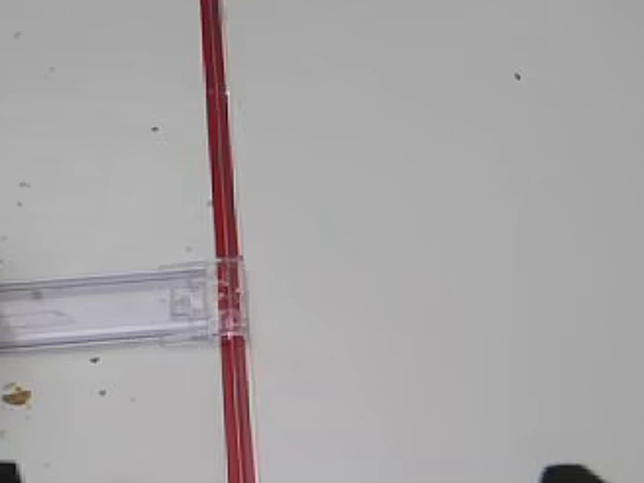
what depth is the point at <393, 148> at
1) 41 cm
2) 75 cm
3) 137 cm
1
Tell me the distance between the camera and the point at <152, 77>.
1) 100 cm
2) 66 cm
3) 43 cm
3
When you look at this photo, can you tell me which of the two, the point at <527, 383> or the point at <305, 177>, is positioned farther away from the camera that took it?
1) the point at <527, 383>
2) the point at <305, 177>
2
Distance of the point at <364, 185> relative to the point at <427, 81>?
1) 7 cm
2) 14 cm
1
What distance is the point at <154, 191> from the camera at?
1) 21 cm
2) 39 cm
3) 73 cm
2
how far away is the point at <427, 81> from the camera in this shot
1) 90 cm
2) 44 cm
2
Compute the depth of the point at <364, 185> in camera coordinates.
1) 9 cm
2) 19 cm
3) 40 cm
3
